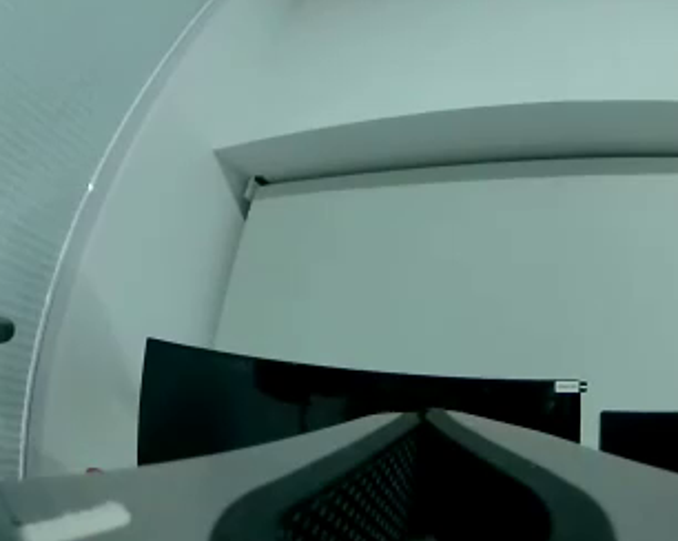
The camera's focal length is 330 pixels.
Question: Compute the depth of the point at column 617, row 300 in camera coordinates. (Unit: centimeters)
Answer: 50.1 cm or so.

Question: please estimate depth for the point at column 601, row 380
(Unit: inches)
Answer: The camera is 18.7 in from the point at column 601, row 380.

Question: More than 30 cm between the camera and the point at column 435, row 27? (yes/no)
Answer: Yes.

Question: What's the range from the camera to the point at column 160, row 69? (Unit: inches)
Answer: I'd estimate 31.6 in.

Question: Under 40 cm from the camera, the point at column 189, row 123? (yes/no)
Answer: No.

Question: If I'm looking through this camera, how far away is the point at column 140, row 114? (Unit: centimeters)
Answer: Somewhere near 76.5 cm.

